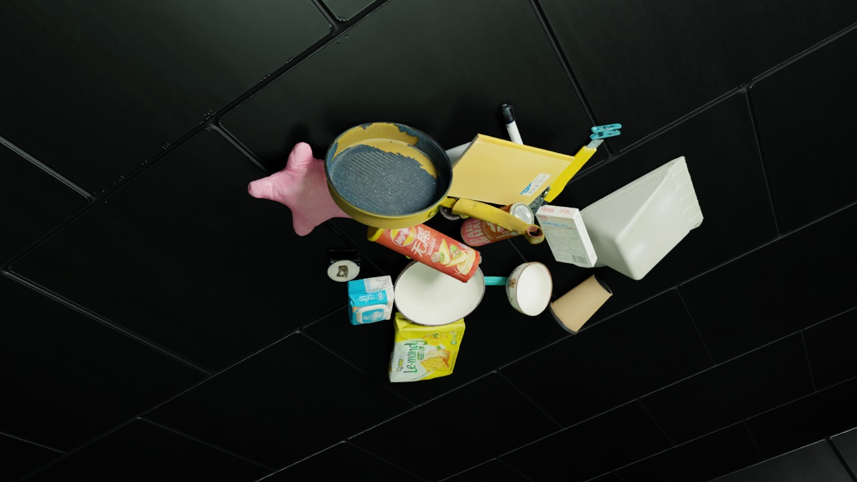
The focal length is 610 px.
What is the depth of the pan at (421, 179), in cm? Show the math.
Edge pixels: (339, 208), (537, 226)
True size parallel to the image plane ≈ 29.8 cm
Size in the image = sqrt((537 - 339)^2 + (226 - 208)^2) = 199 px
Depth = focal length * true size / size in the image = 610 * 29.8 / 199 = 91.3 cm
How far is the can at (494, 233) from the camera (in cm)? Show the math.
Edge pixels: (461, 237), (533, 213)
True size parallel to the image plane ≈ 13.9 cm
Size in the image = sqrt((533 - 461)^2 + (237 - 213)^2) = 76 px
Depth = focal length * true size / size in the image = 610 * 13.9 / 76 = 111.6 cm
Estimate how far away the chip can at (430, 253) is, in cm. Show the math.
Edge pixels: (369, 227), (474, 274)
True size parallel to the image plane ≈ 21.6 cm
Size in the image = sqrt((474 - 369)^2 + (274 - 227)^2) = 115 px
Depth = focal length * true size / size in the image = 610 * 21.6 / 115 = 114.6 cm
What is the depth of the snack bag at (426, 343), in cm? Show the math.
Edge pixels: (393, 347), (459, 347)
True size parallel to the image plane ≈ 15.4 cm
Size in the image = 459 - 393 = 66 px
Depth = focal length * true size / size in the image = 610 * 15.4 / 66 = 142.3 cm
